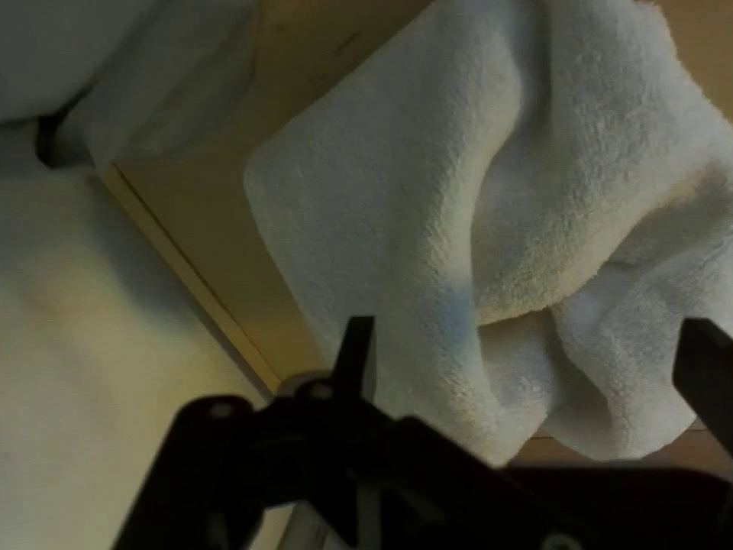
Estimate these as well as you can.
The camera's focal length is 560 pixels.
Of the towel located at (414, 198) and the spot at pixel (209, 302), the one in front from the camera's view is the towel located at (414, 198).
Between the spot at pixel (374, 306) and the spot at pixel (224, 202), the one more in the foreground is the spot at pixel (374, 306).
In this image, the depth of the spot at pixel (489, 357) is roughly 9 in.
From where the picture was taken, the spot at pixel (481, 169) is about 8 in away.
